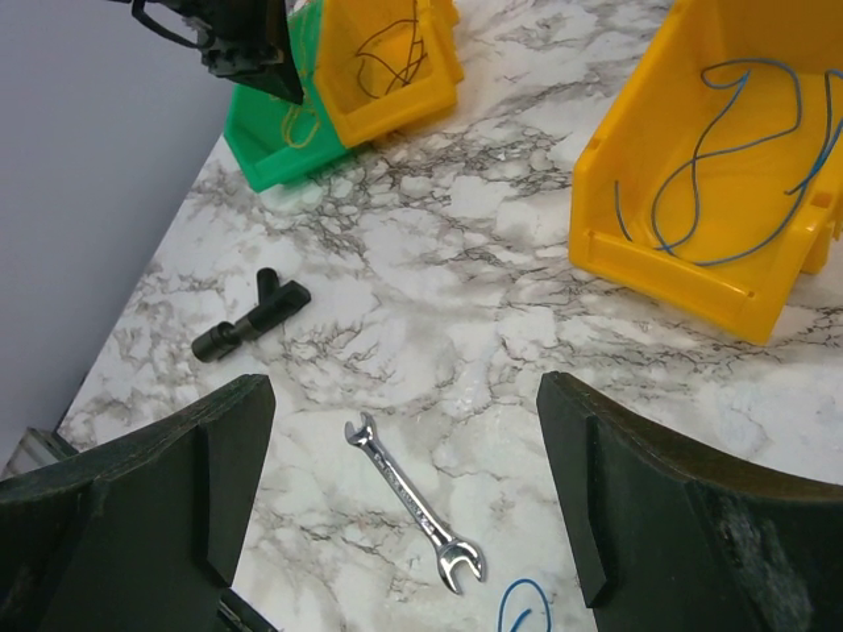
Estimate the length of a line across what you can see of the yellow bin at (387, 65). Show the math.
Actual span: about 13.7 cm
Edge pixels: (315, 73), (462, 73)
Span in pixels = 462 - 315 = 147 px
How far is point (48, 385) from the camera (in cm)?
65.6
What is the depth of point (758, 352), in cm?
27.9
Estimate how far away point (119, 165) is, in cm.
67.2
